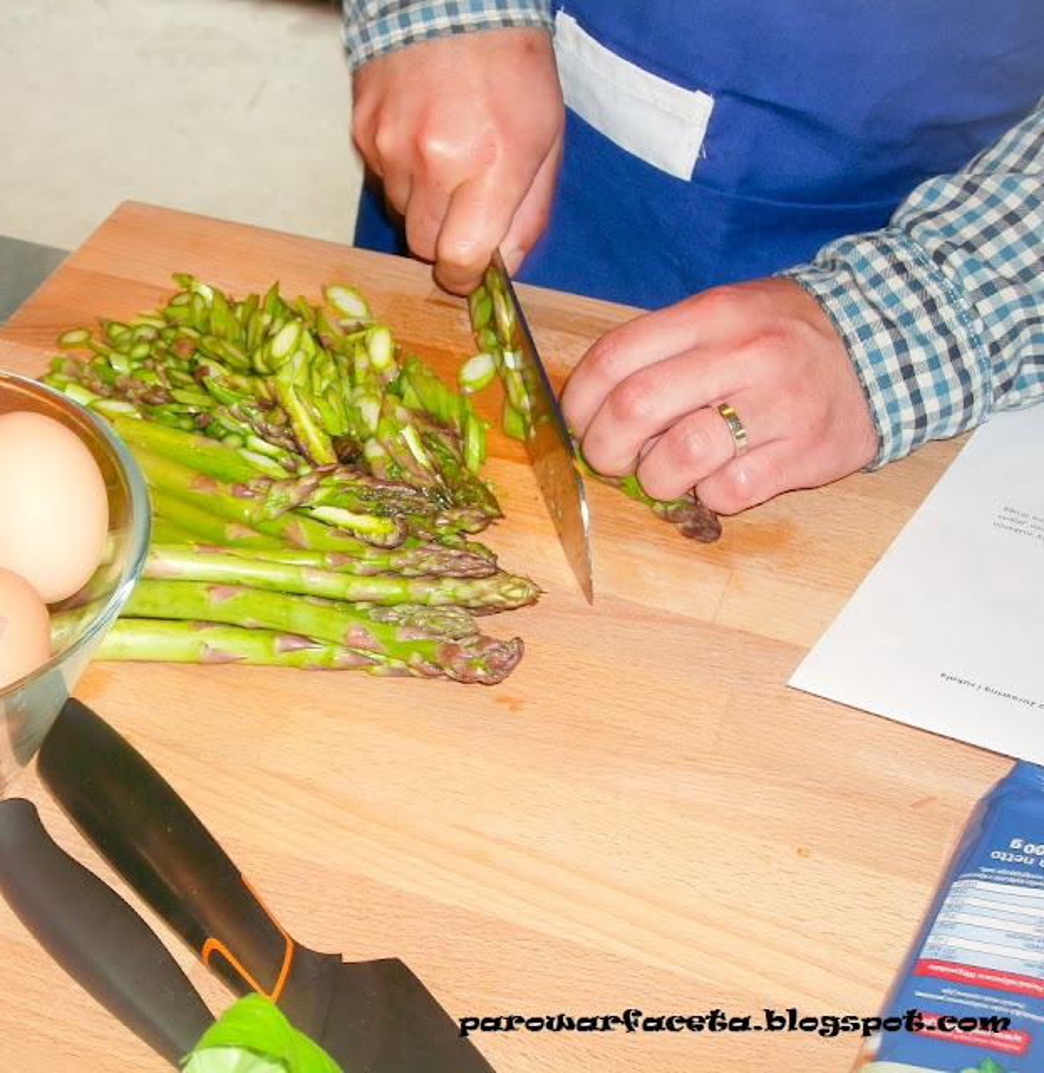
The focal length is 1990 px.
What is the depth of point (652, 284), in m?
0.899
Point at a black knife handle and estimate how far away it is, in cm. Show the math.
Pixel: (161, 849)
Edges: (54, 725), (282, 986)
Apparent size = sqrt((282 - 54)^2 + (986 - 725)^2) = 347 px
True size: about 11.0 cm
Depth = focal length * true size / apparent size = 1990 * 11.0 / 347 = 63.1 cm
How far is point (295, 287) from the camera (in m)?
0.847
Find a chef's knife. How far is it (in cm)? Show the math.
Pixel: (545, 428)
Edges: (495, 253), (592, 599)
Apparent size = sqrt((592 - 495)^2 + (599 - 253)^2) = 359 px
True size: about 13.8 cm
Depth = focal length * true size / apparent size = 1990 * 13.8 / 359 = 76.5 cm
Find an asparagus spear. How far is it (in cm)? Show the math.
Pixel: (327, 627)
Edges: (133, 590), (515, 664)
Apparent size = sqrt((515 - 133)^2 + (664 - 590)^2) = 389 px
True size: about 13.8 cm
Depth = focal length * true size / apparent size = 1990 * 13.8 / 389 = 70.6 cm
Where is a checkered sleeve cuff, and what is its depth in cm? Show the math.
Pixel: (902, 339)
Edges: (848, 238), (954, 435)
Apparent size = sqrt((954 - 848)^2 + (435 - 238)^2) = 224 px
True size: about 8.8 cm
Depth = focal length * true size / apparent size = 1990 * 8.8 / 224 = 78.2 cm
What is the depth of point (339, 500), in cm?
75.0
